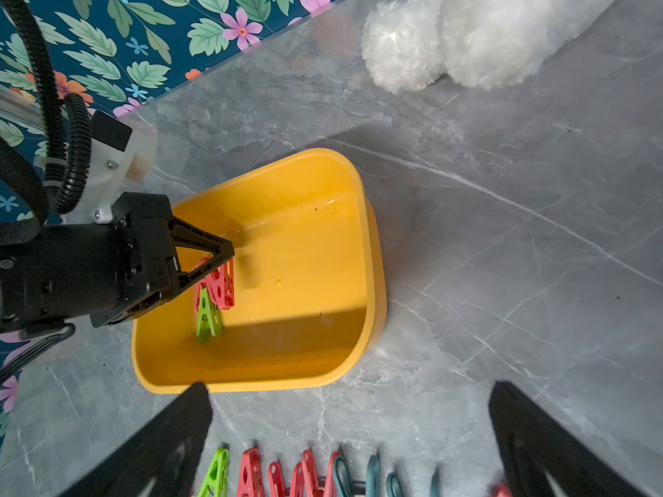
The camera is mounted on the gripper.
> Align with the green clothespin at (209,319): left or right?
The answer is left.
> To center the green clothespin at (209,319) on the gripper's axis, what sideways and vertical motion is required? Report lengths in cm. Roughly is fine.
Move the gripper 14 cm left and 12 cm down.
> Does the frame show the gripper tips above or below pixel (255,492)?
The gripper tips appear above pixel (255,492) in the frame.
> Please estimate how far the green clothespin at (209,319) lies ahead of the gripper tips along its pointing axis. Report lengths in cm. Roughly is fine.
That'd be 17 cm.
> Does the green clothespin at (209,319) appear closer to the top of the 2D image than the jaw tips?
Yes.
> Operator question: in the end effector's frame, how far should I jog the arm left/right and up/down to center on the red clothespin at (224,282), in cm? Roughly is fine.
To center the red clothespin at (224,282) on the tool axis, the gripper moves 13 cm left and 9 cm down.
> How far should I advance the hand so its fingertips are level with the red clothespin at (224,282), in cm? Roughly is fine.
Estimated 19 cm.
